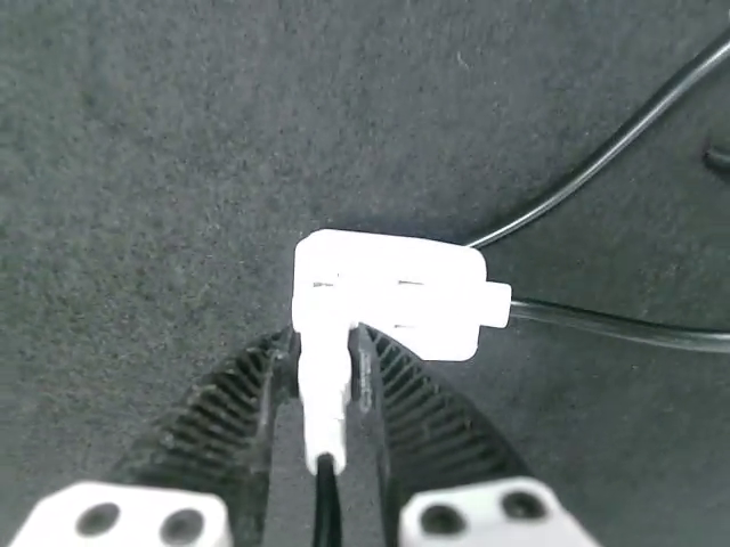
Give me the depth of the white plug at (322, 399).
=> The camera is 4.8in from the white plug at (322, 399).
Who's closer to the camera, the spot at pixel (244, 207) or the spot at pixel (241, 374)?
=> The spot at pixel (241, 374), it seems.
For my depth test, please say which of the spot at pixel (492, 498) and the spot at pixel (335, 384) is the farther object.
=> The farther one is the spot at pixel (335, 384).
What's the range from the camera to the spot at pixel (430, 456)?
=> Close to 3.4in.
Report the depth value at the spot at pixel (345, 390).
=> Somewhere near 4.9in.
What's the distance to the spot at pixel (323, 374) from the camera position?
=> Around 4.8in.
Calculate the distance from the white plug at (322, 399) to the spot at pixel (335, 384).
=> Somewhere around 0.2in.
